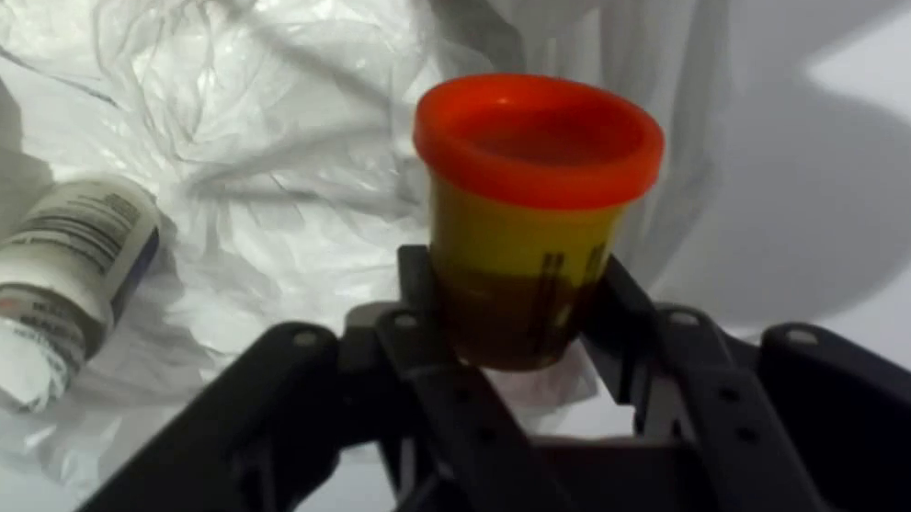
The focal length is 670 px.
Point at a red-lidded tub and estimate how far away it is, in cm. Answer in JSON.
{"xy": [538, 215], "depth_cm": 11.9}
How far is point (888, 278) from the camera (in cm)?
29.8
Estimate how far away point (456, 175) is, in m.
0.123
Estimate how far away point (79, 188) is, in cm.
24.7
